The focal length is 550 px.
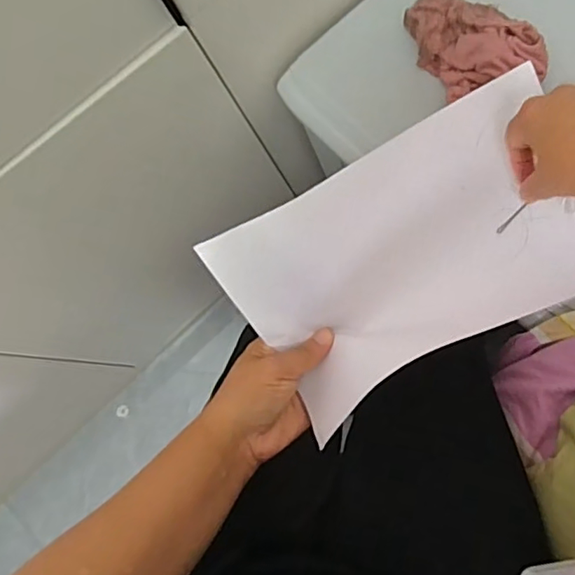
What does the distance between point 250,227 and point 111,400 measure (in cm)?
87.5

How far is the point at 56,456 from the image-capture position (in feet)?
3.880

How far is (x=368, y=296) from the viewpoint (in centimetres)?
44.6

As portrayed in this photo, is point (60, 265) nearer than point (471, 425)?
No

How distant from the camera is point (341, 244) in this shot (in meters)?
0.424

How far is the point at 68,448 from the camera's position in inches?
46.85

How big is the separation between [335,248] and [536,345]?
0.265 meters

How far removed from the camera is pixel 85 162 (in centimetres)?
75.0

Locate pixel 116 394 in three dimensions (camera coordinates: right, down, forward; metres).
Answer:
(-0.304, 0.200, 1.184)

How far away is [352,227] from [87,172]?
462 millimetres

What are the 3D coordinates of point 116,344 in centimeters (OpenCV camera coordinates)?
(-27.4, 9.3, 106.1)

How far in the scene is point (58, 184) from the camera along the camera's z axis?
74.1 centimetres

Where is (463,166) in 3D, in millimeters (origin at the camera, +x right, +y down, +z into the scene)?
(142, -97, 416)

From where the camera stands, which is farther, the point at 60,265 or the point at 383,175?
the point at 60,265

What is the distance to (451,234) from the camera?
42.7cm

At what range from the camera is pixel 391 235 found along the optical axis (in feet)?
1.394

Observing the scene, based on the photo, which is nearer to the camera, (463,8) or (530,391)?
(530,391)

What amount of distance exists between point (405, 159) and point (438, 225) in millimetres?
60

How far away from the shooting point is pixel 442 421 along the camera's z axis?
52.5cm

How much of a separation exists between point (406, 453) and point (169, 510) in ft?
0.717

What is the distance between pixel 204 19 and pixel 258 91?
12.6cm

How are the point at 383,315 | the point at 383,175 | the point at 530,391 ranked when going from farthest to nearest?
the point at 530,391 > the point at 383,315 > the point at 383,175

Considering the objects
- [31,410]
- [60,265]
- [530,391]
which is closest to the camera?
[530,391]
